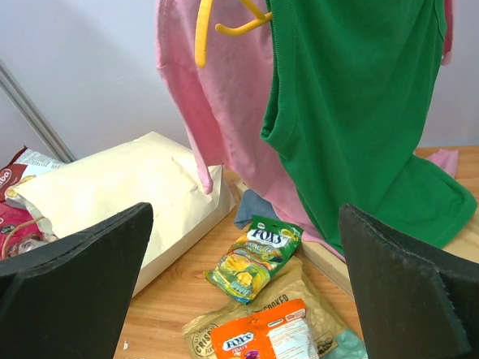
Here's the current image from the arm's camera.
Prompt: How far is the orange packet at (273, 338) from the end effector fingertips in inches? Just the number.
Response: 12.8

Prompt: Estimate depth: the tan packet at (291, 283). In inches, please. Just the number.
Response: 18.7

Prompt: Is the green packet at (262, 251) on the left or right of the gripper as seen in the photo?
Response: right

Prompt: The green packet at (262, 251) — how far ahead of the fingertips along the approach axis in inches? Just the number.
Response: 6.2

Prompt: Looking at the gripper, is the tan packet at (291, 283) off to its left or its right?
Response: right

